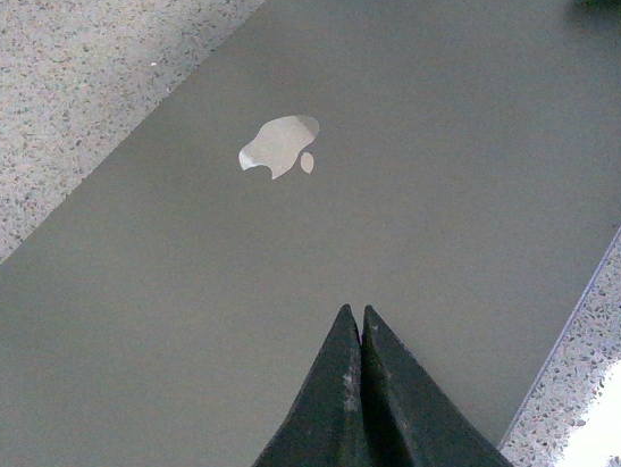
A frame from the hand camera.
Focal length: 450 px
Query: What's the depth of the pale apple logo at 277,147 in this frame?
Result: 23.3 centimetres.
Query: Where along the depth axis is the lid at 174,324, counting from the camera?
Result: 20.1 centimetres.
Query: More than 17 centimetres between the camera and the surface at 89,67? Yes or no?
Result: Yes.
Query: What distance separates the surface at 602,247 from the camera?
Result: 21.5 centimetres.
